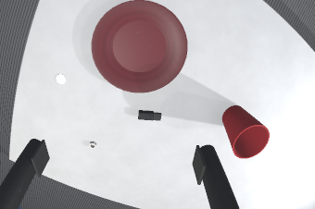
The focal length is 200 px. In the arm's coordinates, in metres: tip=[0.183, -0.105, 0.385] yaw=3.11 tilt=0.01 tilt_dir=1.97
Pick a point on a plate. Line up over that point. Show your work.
Plate: pixel (139, 46)
Spot straight below the gripper: (133, 45)
Gap right in the picture ~ 0.010 m
Gap up in the picture ~ -0.002 m
Picture right, in the arm's axes = (cos(yaw), sin(yaw)) = (cos(3.11), sin(3.11)) = (-1.000, 0.032)
Picture up, in the arm's axes = (-sin(yaw), cos(yaw)) = (-0.032, -1.000)
Move = gap right * picture right + gap up * picture up = 0.010 * (-1.000, 0.032) + (-0.002) * (-0.032, -1.000) = (-0.010, 0.002) m
Target = tip + move = (0.183, -0.105) + (-0.010, 0.002) = (0.173, -0.103) m
Distance to move = sqrt((-0.010)**2 + 0.002**2) = 0.010 m
Lined up to begin with (within 0.02 m)? 0.010 < 0.02, so yes
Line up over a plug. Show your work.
Plug: pixel (149, 115)
Spot straight below the gripper: (133, 45)
Gap right in the picture ~ 0.035 m
Gap up in the picture ~ -0.142 m
Picture right, in the arm's axes = (cos(yaw), sin(yaw)) = (cos(3.11), sin(3.11)) = (-1.000, 0.032)
Picture up, in the arm's axes = (-sin(yaw), cos(yaw)) = (-0.032, -1.000)
Move = gap right * picture right + gap up * picture up = 0.035 * (-1.000, 0.032) + (-0.142) * (-0.032, -1.000) = (-0.030, 0.143) m
Target = tip + move = (0.183, -0.105) + (-0.030, 0.143) = (0.153, 0.038) m
Distance to move = sqrt((-0.030)**2 + 0.143**2) = 0.146 m
Lined up to begin with (within 0.02 m)? 0.146 >= 0.02, so no
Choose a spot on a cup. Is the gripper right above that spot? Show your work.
Cup: pixel (249, 138)
Spot straight below the gripper: (133, 45)
Gap right in the picture ~ 0.256 m
Gap up in the picture ~ -0.170 m
Picture right, in the arm's axes = (cos(yaw), sin(yaw)) = (cos(3.11), sin(3.11)) = (-1.000, 0.032)
Picture up, in the arm's axes = (-sin(yaw), cos(yaw)) = (-0.032, -1.000)
Move = gap right * picture right + gap up * picture up = 0.256 * (-1.000, 0.032) + (-0.170) * (-0.032, -1.000) = (-0.251, 0.178) m
Target = tip + move = (0.183, -0.105) + (-0.251, 0.178) = (-0.068, 0.073) m
Distance to move = sqrt((-0.251)**2 + 0.178**2) = 0.308 m
Lined up (within 0.02 m)? 0.308 >= 0.02, so no
